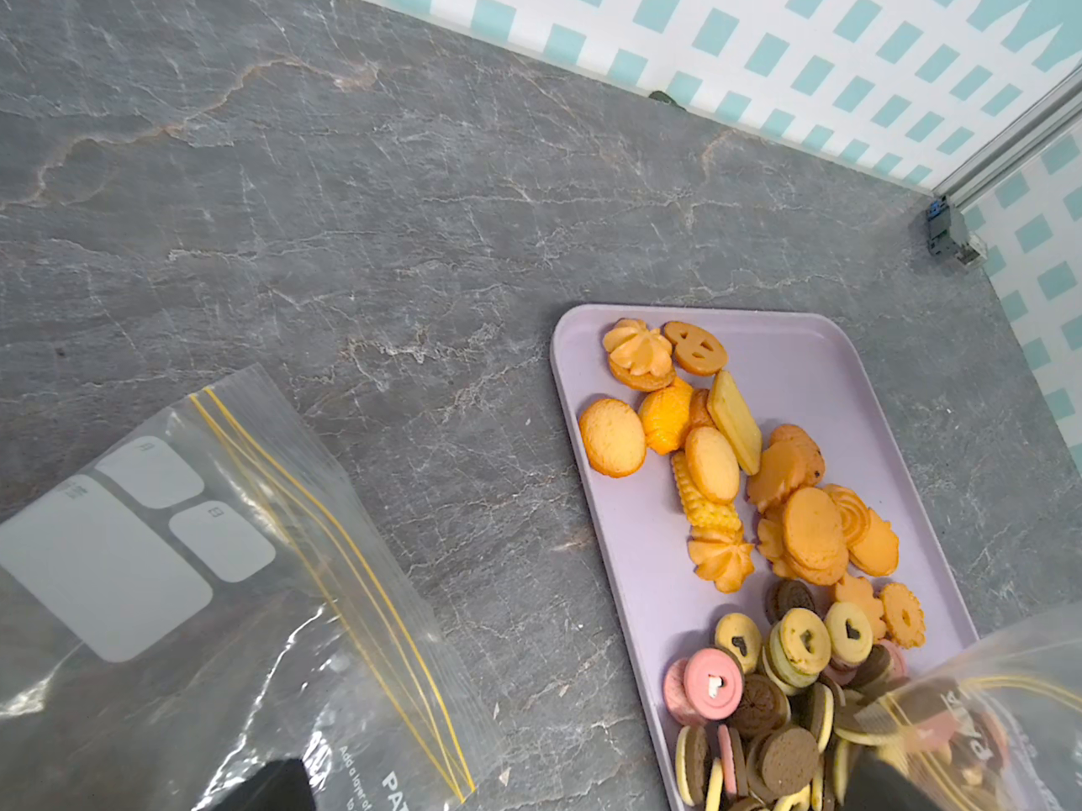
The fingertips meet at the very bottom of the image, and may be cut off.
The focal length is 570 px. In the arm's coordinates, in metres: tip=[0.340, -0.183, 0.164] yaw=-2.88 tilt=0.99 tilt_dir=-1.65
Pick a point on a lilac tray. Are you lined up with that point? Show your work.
Lilac tray: at (796, 366)
Going straight down, the gripper lands at: (403, 775)
Offset right in the picture ~ 0.257 m
Offset up in the picture ~ 0.251 m
Picture right, in the arm's axes = (cos(yaw), sin(yaw)) = (cos(-2.88), sin(-2.88)) = (-0.966, -0.259)
Picture up, in the arm's axes = (-sin(yaw), cos(yaw)) = (0.259, -0.966)
Move = offset right * picture right + offset up * picture up = 0.257 * (-0.966, -0.259) + 0.251 * (0.259, -0.966) = (-0.183, -0.309) m
Goal = tip + move = (0.340, -0.183) + (-0.183, -0.309) = (0.157, -0.492) m
Length of the move = sqrt((-0.183)**2 + (-0.309)**2) = 0.359 m
Lined up (within 0.02 m)? 0.359 >= 0.02, so no
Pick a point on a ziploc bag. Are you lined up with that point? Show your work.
Ziploc bag: at (186, 628)
Going straight down, the gripper lands at: (403, 775)
Offset right in the picture ~ -0.071 m
Offset up in the picture ~ 0.035 m
Picture right, in the arm's axes = (cos(yaw), sin(yaw)) = (cos(-2.88), sin(-2.88)) = (-0.966, -0.259)
Picture up, in the arm's axes = (-sin(yaw), cos(yaw)) = (0.259, -0.966)
Move = offset right * picture right + offset up * picture up = -0.071 * (-0.966, -0.259) + 0.035 * (0.259, -0.966) = (0.078, -0.015) m
Goal = tip + move = (0.340, -0.183) + (0.078, -0.015) = (0.418, -0.198) m
Length of the move = sqrt(0.078**2 + (-0.015)**2) = 0.079 m
Lined up (within 0.02 m)? 0.079 >= 0.02, so no
